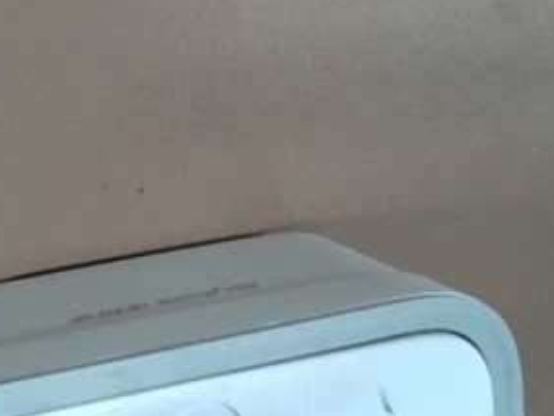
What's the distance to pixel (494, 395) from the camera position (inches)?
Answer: 6.7
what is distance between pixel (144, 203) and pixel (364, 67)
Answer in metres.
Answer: 0.092
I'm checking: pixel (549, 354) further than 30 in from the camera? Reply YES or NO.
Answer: NO.
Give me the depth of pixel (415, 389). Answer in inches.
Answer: 6.4
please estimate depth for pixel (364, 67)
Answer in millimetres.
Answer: 275
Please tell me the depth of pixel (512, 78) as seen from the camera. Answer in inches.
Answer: 11.5
